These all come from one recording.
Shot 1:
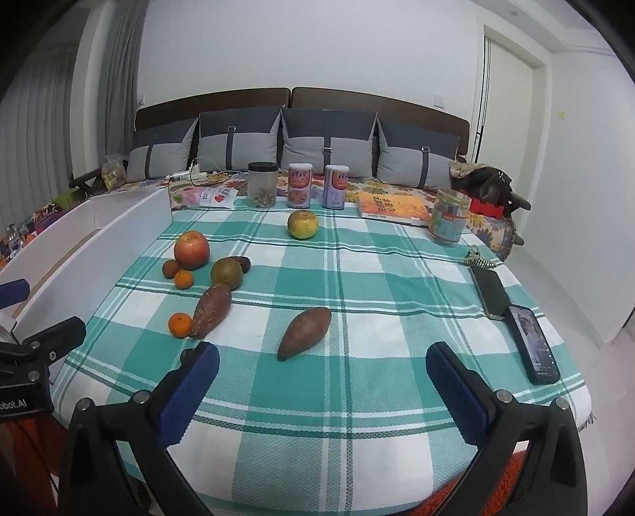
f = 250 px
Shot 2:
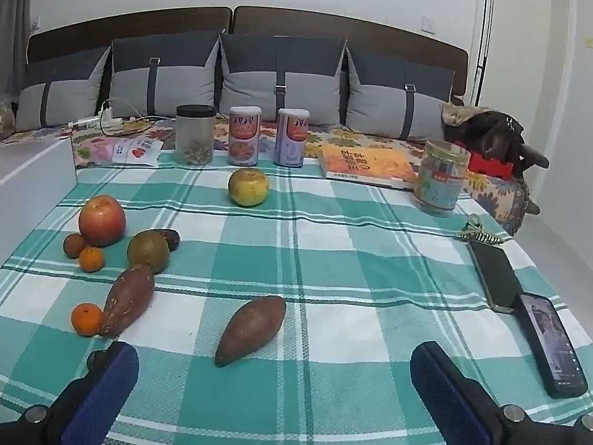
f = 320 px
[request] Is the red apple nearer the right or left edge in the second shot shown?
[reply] left
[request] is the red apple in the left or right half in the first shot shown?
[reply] left
